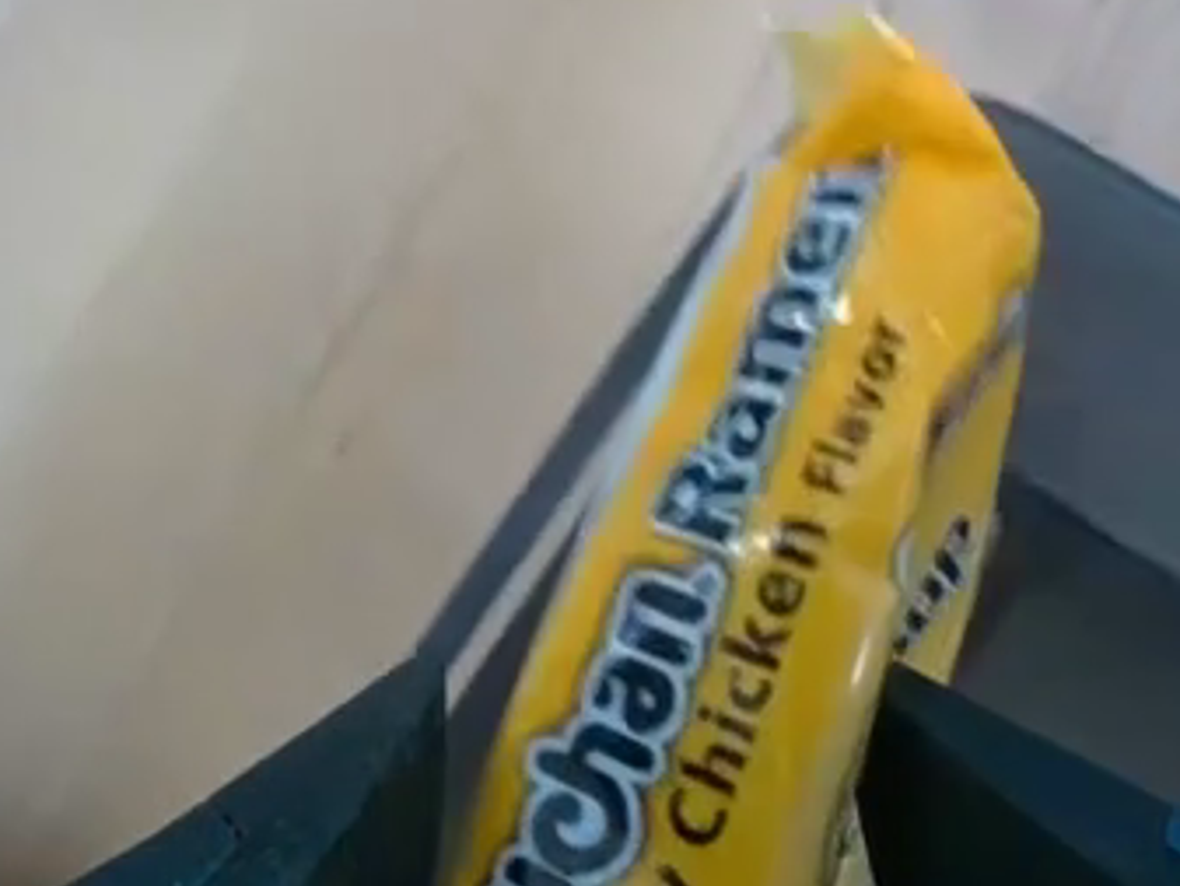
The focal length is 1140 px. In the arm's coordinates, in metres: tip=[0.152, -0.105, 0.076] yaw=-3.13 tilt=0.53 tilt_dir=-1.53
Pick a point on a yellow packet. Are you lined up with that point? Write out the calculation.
Yellow packet: at (758, 653)
Where the gripper would land: (643, 703)
Gap right in the picture ≈ 0.007 m
Gap up in the picture ≈ 0.004 m
Picture right, in the arm's axes = (cos(yaw), sin(yaw)) = (cos(-3.13), sin(-3.13)) = (-1.000, -0.012)
Picture up, in the arm's axes = (-sin(yaw), cos(yaw)) = (0.012, -1.000)
Move = gap right × picture right + gap up × picture up = 0.007 × (-1.000, -0.012) + 0.004 × (0.012, -1.000) = (-0.007, -0.004) m
New position = tip + move = (0.152, -0.105) + (-0.007, -0.004) = (0.145, -0.109) m
Distance to move = √((-0.007)² + (-0.004)²) = 0.008 m
Lined up (within 0.02 m)? 0.008 < 0.02, so yes
